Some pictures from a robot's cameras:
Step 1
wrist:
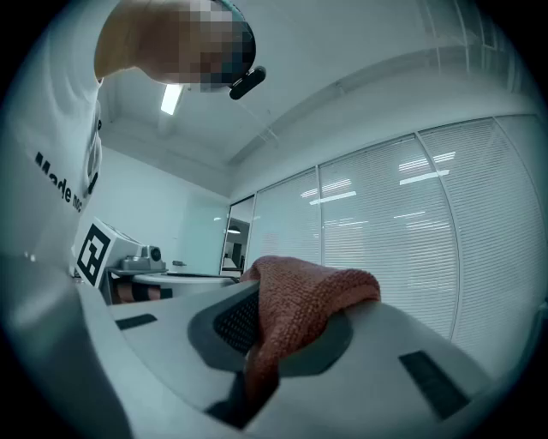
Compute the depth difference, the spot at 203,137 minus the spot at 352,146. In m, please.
Roughly 1.12 meters

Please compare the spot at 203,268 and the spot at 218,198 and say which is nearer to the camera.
The spot at 203,268

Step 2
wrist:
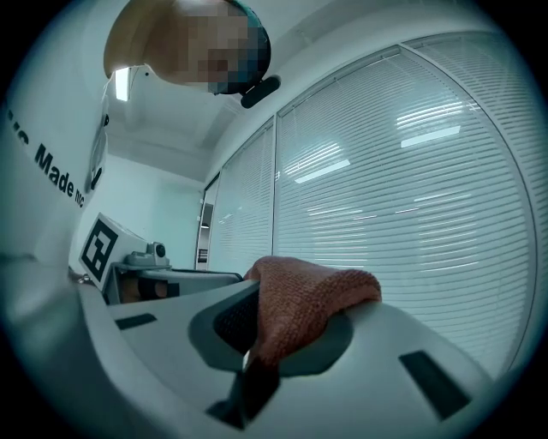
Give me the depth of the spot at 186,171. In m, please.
Roughly 2.15 meters

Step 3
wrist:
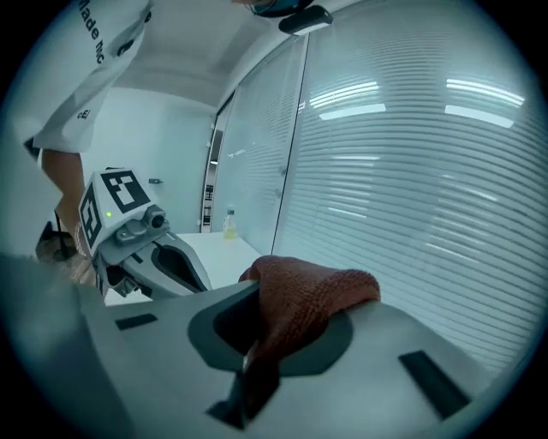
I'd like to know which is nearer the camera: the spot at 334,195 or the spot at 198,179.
The spot at 334,195

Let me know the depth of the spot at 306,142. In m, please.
Roughly 0.47 meters

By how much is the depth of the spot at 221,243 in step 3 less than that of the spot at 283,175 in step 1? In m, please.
1.07 meters

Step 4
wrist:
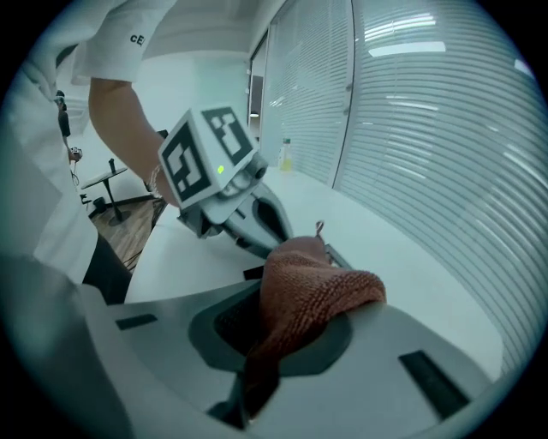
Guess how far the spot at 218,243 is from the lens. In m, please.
Roughly 0.22 meters

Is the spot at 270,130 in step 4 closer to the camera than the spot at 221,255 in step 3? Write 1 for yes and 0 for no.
0

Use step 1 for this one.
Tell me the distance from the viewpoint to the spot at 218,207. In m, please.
Roughly 2.55 meters

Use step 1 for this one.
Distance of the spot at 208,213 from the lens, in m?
Roughly 2.38 meters

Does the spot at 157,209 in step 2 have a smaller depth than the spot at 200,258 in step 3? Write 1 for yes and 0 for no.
0

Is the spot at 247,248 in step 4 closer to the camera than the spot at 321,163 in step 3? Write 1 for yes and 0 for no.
1

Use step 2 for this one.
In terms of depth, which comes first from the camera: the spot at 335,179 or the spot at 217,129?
The spot at 335,179

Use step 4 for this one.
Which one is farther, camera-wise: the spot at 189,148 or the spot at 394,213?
The spot at 394,213

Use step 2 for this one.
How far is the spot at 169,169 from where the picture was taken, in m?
Roughly 1.94 meters

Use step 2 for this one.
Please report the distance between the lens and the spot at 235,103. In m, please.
Roughly 1.59 meters

